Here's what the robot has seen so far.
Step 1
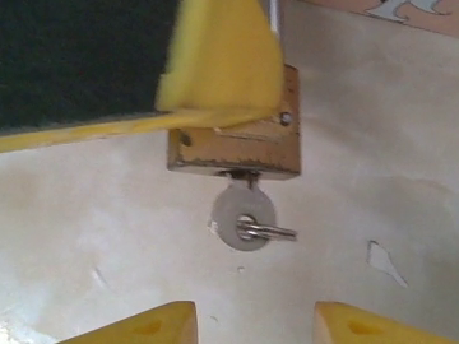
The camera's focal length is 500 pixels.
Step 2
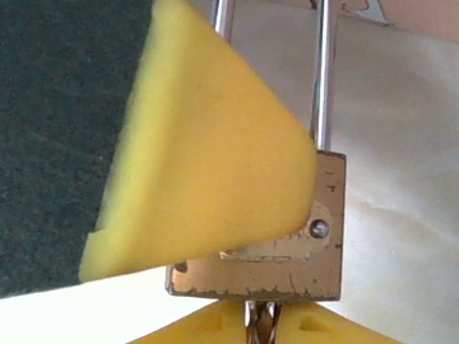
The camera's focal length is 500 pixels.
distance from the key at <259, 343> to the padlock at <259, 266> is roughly 1.5 cm
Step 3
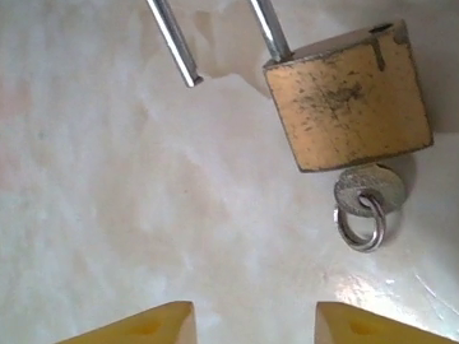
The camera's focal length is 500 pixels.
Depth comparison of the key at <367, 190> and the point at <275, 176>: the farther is the point at <275, 176>.
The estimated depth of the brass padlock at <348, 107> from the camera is 9.9 cm.
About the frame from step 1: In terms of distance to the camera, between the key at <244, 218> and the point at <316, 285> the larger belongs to the point at <316, 285>.
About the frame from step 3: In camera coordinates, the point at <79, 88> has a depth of 23.4 cm.
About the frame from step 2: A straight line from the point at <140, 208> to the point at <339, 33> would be 11.2 cm long.
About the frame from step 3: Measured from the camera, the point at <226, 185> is 15.8 cm away.
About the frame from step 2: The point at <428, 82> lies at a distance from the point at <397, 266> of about 5.2 cm.
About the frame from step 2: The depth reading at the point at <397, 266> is 13.2 cm.
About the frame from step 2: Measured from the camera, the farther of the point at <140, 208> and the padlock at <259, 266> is the padlock at <259, 266>.
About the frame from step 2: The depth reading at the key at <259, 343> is 8.7 cm.
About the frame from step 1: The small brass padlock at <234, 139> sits 10.5 cm from the camera.
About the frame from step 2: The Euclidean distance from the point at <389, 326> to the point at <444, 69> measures 7.1 cm.
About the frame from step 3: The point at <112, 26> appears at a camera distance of 20.9 cm.
